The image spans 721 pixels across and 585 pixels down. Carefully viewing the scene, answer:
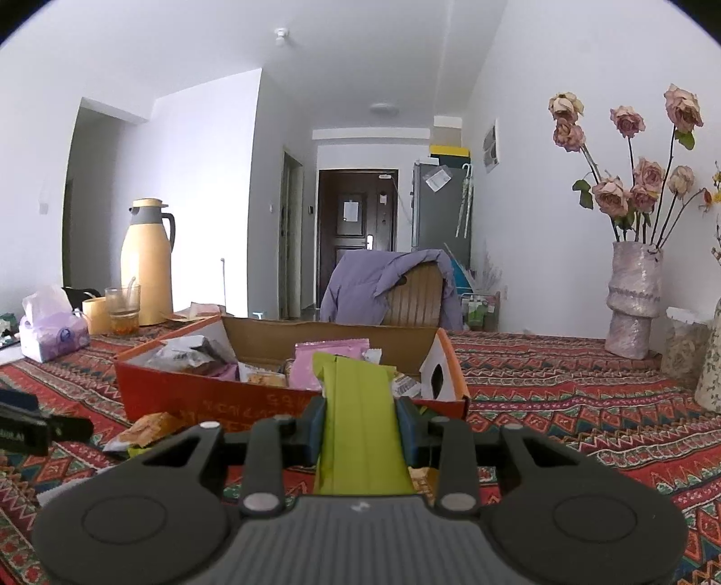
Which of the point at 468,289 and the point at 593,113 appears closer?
the point at 593,113

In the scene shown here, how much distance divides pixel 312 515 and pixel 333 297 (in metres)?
1.323

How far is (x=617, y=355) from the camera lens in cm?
55.2

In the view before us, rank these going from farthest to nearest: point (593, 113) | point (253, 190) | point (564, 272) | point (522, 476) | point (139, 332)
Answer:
point (253, 190) > point (564, 272) > point (593, 113) > point (139, 332) > point (522, 476)

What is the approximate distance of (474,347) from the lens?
0.619 metres

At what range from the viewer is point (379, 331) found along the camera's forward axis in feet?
1.486

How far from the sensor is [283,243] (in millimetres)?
3824

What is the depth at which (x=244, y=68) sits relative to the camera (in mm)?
2335

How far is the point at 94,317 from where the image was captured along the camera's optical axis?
573 millimetres

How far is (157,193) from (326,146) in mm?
2721

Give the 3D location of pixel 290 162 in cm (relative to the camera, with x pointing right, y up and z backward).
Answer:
(-87.4, 200.0, -370.0)

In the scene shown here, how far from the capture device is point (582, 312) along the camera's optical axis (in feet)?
3.197

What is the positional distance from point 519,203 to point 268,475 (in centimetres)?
191.9

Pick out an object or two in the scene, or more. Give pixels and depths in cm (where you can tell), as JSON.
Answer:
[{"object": "long green snack packet", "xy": [356, 405], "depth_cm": 12.4}, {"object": "yellow thermos jug", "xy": [147, 266], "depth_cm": 66.8}, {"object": "purple tissue pack", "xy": [52, 333]}, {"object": "open red cardboard box", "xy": [216, 396], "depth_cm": 24.9}, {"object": "glass", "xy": [123, 311]}, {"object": "purple jacket", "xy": [359, 289], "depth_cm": 131.2}]

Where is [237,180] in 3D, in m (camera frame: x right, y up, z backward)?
(-1.114, 1.300, -2.666)

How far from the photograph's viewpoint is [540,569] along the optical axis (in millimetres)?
35

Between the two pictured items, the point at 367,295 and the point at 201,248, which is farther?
the point at 201,248

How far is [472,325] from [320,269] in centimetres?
336.9
